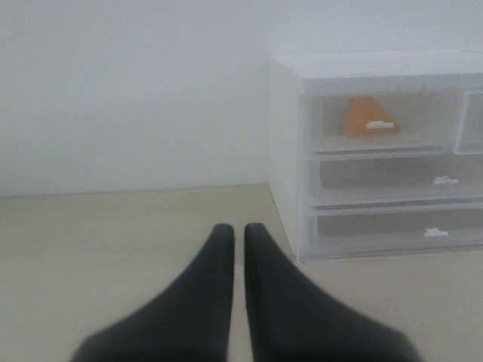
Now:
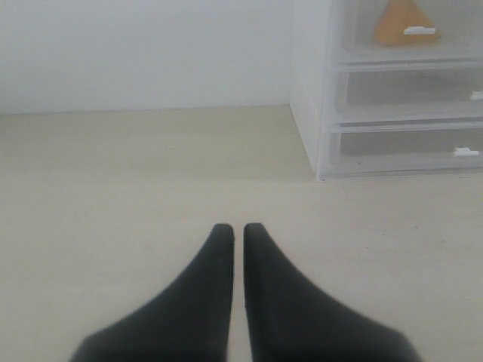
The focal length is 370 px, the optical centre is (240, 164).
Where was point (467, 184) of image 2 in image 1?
[440, 264]
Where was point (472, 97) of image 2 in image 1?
[434, 182]
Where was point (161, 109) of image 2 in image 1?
[143, 189]
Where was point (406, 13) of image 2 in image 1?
[367, 110]
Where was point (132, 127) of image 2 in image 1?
[113, 208]
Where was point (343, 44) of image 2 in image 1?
[313, 135]
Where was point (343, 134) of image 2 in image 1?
[318, 217]
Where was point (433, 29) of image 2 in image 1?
[392, 124]
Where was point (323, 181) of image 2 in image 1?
[302, 263]
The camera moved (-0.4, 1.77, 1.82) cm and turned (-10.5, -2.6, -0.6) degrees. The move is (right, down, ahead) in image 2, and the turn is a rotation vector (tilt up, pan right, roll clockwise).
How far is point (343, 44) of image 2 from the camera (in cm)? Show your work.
Match in image 1: (313, 135)
Lens distortion: small
With the camera's turn undone = (313, 135) rotated by (10.5, 2.6, 0.6) degrees = (334, 65)
Parallax in y = 65 - 44 = 21 px
Pixels from centre = 65 - 164 = -99 px
Depth = (focal length × move down - pixels from centre × move ahead) / parallax = (370 × 1.77 - (-99) × 1.82) / 21 = (654.9 - (-180.18)) / 21 = 835.08 / 21 = 39.8 cm
